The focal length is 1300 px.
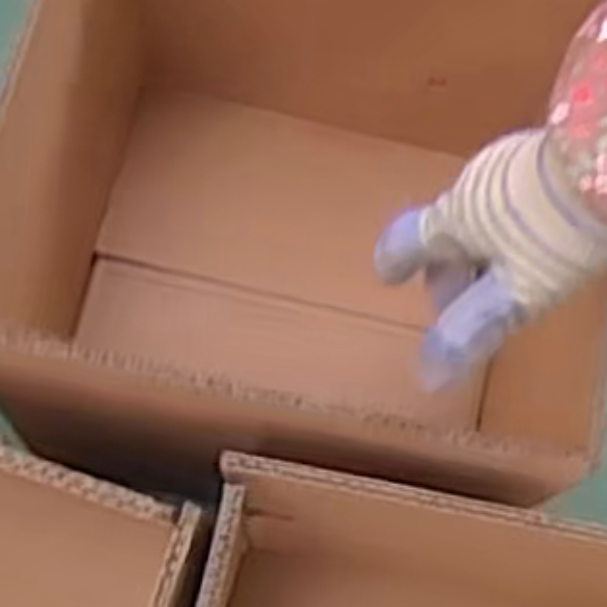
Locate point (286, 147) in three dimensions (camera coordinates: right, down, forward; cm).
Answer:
(-1.3, -11.6, 96.4)

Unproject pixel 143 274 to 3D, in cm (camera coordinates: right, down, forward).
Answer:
(-10.9, -2.0, 90.6)

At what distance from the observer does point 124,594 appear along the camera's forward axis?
865 mm

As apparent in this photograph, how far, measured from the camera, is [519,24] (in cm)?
79.9

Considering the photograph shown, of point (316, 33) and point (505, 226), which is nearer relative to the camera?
point (505, 226)

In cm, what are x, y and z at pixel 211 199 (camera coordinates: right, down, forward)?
(-6.6, -7.4, 93.4)

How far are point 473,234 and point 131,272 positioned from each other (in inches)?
17.79

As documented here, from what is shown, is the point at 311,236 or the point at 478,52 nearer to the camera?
the point at 478,52

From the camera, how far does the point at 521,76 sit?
0.85 meters

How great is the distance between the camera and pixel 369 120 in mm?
950

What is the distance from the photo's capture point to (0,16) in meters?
1.05

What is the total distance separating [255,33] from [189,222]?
148mm

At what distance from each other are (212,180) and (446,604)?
336mm

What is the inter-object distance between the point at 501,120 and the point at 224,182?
20.4 centimetres

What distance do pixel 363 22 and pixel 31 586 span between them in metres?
0.42

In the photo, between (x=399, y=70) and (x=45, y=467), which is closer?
(x=45, y=467)

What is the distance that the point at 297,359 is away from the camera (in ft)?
2.95

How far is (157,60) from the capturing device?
3.021 ft

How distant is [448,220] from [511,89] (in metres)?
0.38

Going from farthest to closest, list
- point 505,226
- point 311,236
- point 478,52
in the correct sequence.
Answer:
1. point 311,236
2. point 478,52
3. point 505,226

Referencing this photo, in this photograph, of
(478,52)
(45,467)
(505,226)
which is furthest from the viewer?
(478,52)

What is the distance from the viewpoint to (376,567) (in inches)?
33.56

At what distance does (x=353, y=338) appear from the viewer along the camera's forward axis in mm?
910
